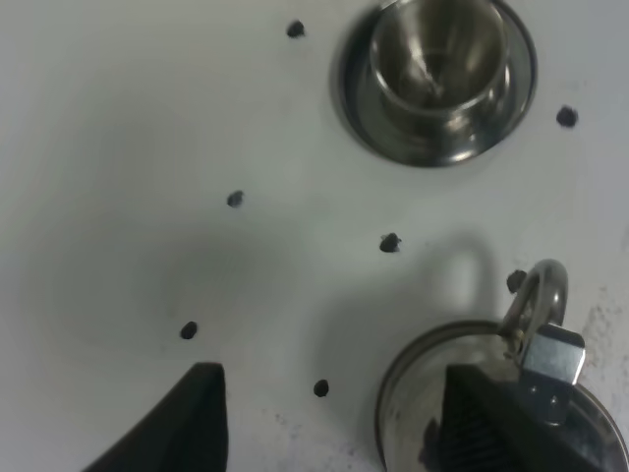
<question>What's the distance from my viewpoint to the point at (35,375) (cm)? Return JSON.</question>
<answer>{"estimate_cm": 33.2}</answer>
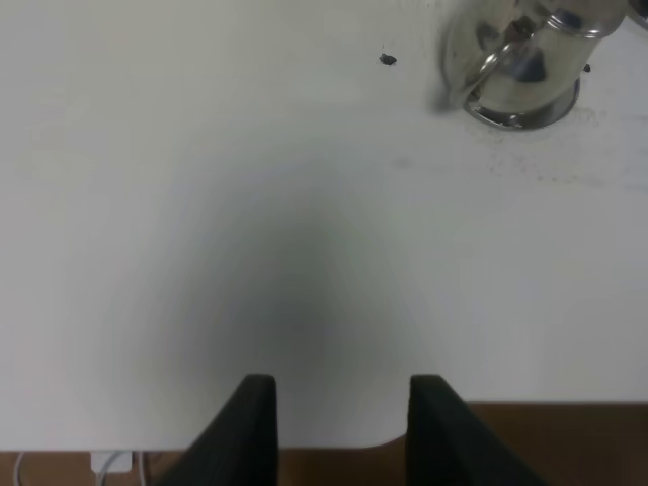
<question>What's the distance from my viewpoint to the teapot at (527,56) (cm)? Return JSON.</question>
<answer>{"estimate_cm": 34.8}</answer>
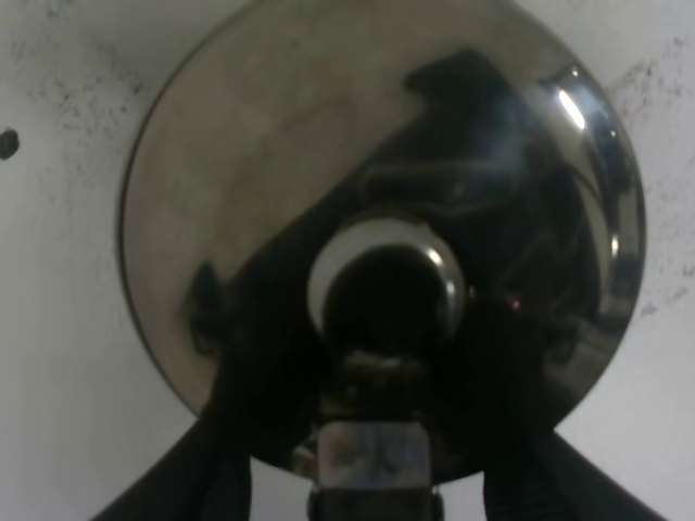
<question>What's the distance from my viewpoint to the point at (652,33) (cm)? Return JSON.</question>
<answer>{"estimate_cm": 18.5}</answer>
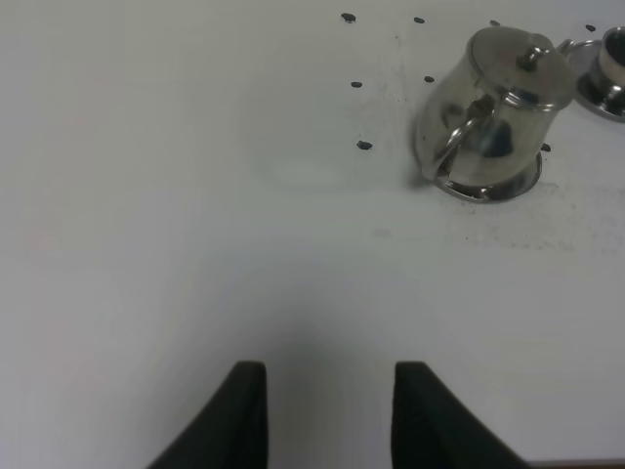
<question>What's the distance from my viewpoint to the point at (178,237) (cm)? Return JSON.</question>
<answer>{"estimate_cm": 37.9}</answer>
